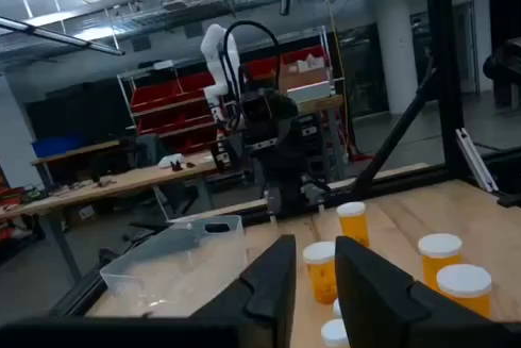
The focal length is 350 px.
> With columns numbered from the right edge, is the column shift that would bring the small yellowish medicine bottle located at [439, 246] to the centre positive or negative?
Positive.
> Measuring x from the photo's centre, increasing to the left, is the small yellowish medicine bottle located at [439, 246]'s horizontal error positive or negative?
Negative.
